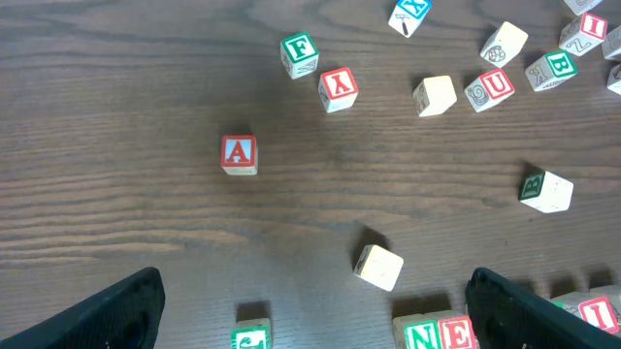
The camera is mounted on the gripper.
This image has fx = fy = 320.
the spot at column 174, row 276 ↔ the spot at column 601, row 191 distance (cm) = 45.0
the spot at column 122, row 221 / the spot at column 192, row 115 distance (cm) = 12.1
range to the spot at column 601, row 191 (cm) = 34.1
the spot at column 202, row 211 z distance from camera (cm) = 30.0
